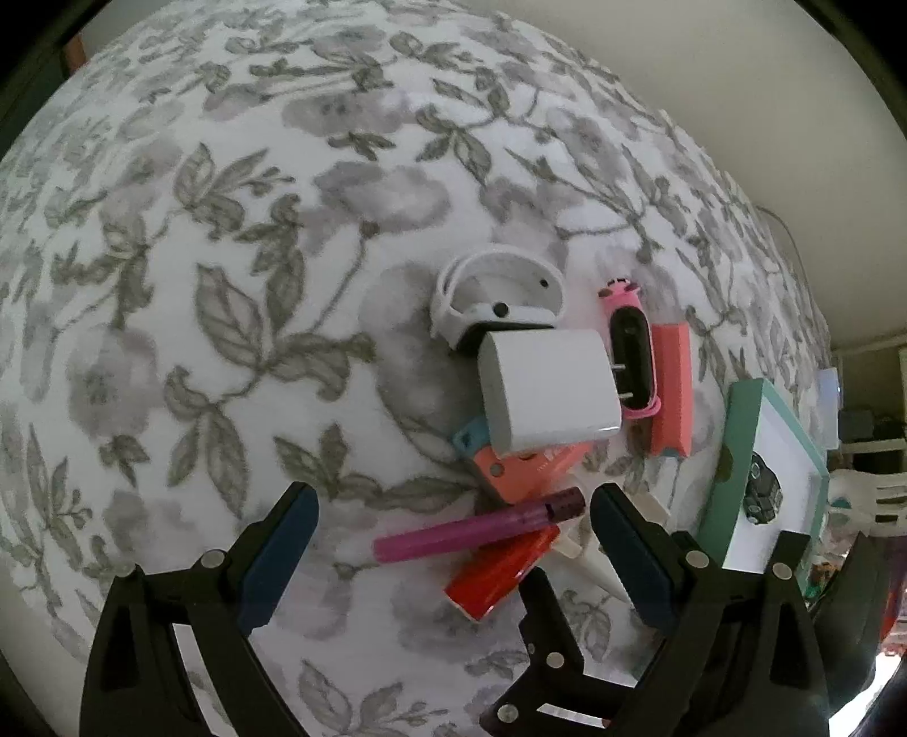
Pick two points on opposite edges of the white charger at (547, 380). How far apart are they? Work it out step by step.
Real size ~ 3.9 cm
Opposite edges: (538, 330), (559, 445)
Apparent size = sqrt((559 - 538)**2 + (445 - 330)**2) = 117 px
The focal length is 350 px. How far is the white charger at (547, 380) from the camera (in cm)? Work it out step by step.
Depth = focal length * real size / apparent size = 350 * 3.9 / 117 = 11.7 cm
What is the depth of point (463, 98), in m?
0.170
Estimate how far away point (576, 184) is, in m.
0.179
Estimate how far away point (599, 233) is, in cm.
17.6
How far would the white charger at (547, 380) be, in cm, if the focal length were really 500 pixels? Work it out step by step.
Depth = focal length * real size / apparent size = 500 * 3.9 / 117 = 16.7 cm
